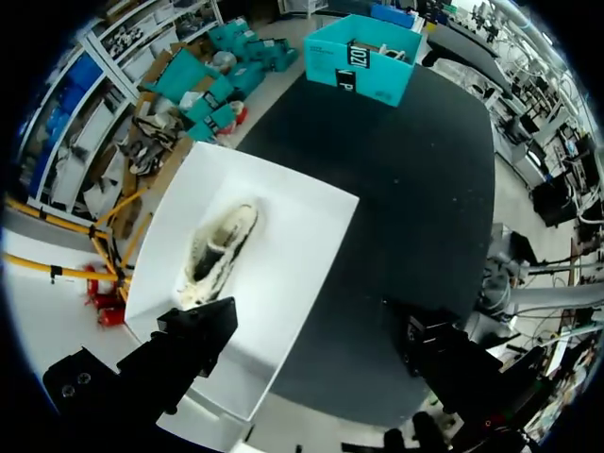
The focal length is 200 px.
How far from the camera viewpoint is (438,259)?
365 millimetres

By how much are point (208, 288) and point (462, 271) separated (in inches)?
21.03

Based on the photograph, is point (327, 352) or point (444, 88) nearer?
point (327, 352)

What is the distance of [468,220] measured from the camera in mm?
380

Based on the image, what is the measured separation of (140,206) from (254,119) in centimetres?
121.4

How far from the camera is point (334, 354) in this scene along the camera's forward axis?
335mm

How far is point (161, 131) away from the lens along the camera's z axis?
3.537 feet

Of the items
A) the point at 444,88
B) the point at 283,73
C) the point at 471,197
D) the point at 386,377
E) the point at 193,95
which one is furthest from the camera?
the point at 283,73

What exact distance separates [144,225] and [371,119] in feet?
5.59

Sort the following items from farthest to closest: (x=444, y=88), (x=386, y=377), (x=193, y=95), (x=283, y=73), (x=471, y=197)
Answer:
1. (x=283, y=73)
2. (x=193, y=95)
3. (x=444, y=88)
4. (x=471, y=197)
5. (x=386, y=377)

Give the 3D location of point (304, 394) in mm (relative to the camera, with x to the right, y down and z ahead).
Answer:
(-7, 341, 316)

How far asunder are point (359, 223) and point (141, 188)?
178.5 cm

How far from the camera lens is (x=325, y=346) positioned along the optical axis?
339 millimetres

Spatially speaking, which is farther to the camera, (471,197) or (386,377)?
(471,197)

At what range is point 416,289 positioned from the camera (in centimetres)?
35.5

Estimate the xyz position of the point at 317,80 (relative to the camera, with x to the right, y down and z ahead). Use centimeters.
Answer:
(2.9, -44.6, 46.4)

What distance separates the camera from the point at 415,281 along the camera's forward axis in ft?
1.18

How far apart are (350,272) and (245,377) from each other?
304mm

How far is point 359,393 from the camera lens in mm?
312

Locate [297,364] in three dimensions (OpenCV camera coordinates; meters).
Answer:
(-0.020, 0.262, 0.332)

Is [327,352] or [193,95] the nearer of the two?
[327,352]

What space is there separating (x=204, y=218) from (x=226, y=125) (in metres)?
1.12

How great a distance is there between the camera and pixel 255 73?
128.8 cm
